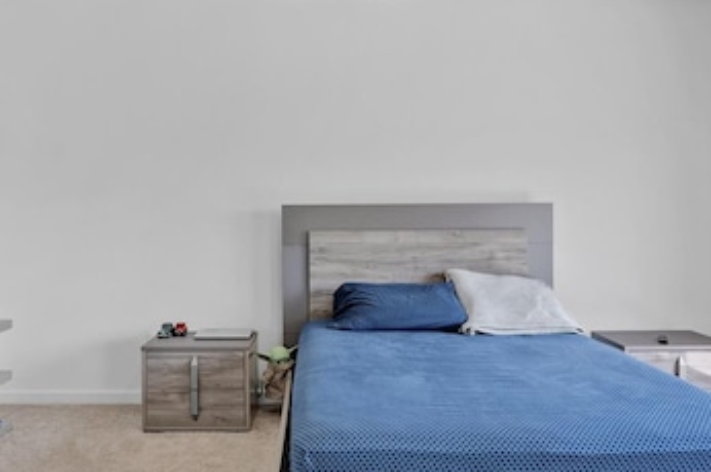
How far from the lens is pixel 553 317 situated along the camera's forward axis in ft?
12.2

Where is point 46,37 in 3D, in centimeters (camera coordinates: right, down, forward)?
(-200, -128, 418)

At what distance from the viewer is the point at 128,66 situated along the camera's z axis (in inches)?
166

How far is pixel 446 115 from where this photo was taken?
14.1ft

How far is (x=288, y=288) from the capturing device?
4.18 m

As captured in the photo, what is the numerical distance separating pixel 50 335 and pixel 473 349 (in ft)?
9.00

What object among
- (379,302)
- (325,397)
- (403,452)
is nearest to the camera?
(403,452)

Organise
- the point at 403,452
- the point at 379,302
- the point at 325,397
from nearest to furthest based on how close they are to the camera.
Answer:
the point at 403,452 → the point at 325,397 → the point at 379,302

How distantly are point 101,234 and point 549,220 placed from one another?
2.85 m

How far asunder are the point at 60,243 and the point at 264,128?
152 cm

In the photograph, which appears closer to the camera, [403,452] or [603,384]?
[403,452]

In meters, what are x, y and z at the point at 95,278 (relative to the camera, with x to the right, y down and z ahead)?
(-1.69, 0.27, 4.23)

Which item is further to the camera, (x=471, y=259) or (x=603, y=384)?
(x=471, y=259)

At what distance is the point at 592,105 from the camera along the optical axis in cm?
435

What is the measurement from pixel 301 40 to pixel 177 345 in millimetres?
2057

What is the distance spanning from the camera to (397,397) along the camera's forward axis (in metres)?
2.37

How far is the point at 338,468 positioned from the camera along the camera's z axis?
1918 mm

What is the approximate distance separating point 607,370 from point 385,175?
76.6 inches

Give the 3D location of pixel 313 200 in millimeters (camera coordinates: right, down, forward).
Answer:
(-277, -232, 4290)

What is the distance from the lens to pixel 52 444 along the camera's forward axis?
3.51m

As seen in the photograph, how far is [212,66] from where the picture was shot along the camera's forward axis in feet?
13.9

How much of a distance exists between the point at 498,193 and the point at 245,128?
5.48 ft

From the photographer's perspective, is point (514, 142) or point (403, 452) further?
point (514, 142)
